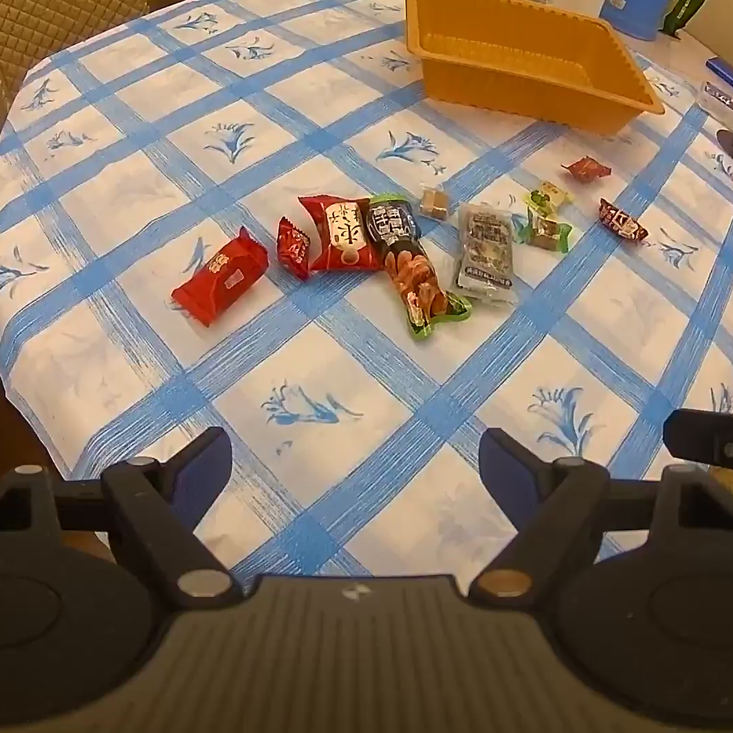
### Okay, and how long is the bright red snack packet near (240, 262)? In m, please. Leave out the unit.
0.066

### what is distance of the bright red snack packet near (240, 262) to the camera
In m, please. Leave out the unit.
0.325

### To grasp the bright red snack packet near (240, 262), what opening width is needed? In m, please. Leave out the unit.
0.031

### Taking depth into account, what's the distance between the orange tray near (492, 51) and the bright red snack packet near (240, 262)? In m, please. Leave out the unit.
0.454

